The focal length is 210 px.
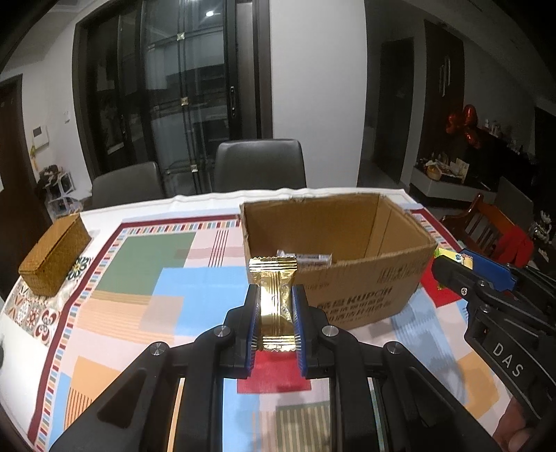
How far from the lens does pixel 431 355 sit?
22.9cm

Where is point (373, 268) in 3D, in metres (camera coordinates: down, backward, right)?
(0.033, -0.203, 0.101)

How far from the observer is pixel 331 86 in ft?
3.364

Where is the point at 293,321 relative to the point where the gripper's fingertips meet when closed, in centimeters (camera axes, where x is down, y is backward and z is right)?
(1.1, 2.2, 1.0)

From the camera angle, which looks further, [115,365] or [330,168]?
[330,168]

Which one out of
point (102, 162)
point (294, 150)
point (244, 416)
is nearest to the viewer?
point (244, 416)

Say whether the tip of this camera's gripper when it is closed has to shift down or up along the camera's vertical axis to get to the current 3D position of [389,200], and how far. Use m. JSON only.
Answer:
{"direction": "up", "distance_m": 0.094}

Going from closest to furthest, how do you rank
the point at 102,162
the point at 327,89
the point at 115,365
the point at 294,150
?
the point at 115,365
the point at 294,150
the point at 327,89
the point at 102,162

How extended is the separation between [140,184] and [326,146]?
3.597 feet

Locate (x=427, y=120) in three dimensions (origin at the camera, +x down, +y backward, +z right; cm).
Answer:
(-131.4, -169.0, 171.5)

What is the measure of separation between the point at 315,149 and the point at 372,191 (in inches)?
29.10

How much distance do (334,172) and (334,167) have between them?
34mm

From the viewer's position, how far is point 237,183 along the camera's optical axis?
2.874 feet

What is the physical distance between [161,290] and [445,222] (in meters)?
0.916

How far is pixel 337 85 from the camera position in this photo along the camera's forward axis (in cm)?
102.0

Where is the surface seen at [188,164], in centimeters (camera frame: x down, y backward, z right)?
(-53.4, -144.3, -64.7)

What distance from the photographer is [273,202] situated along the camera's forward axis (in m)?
0.306

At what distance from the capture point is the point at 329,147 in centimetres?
128.0

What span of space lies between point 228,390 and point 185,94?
1.552 meters

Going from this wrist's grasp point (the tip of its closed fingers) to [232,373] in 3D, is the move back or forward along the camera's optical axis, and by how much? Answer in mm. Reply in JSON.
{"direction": "back", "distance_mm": 68}

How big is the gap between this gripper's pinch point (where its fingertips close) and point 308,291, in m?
0.084

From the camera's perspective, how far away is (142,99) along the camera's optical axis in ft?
3.510

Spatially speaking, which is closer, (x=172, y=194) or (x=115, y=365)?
(x=115, y=365)

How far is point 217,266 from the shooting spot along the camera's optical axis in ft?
1.345

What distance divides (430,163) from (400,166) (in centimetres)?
68.9

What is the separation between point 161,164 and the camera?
56.16 inches
